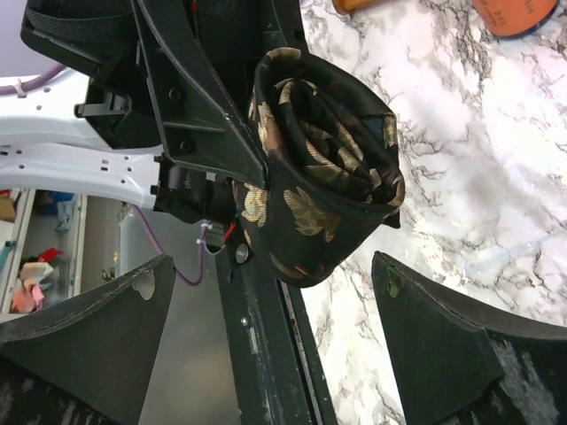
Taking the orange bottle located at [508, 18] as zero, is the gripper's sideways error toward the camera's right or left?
left
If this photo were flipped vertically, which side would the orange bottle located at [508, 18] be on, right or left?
right
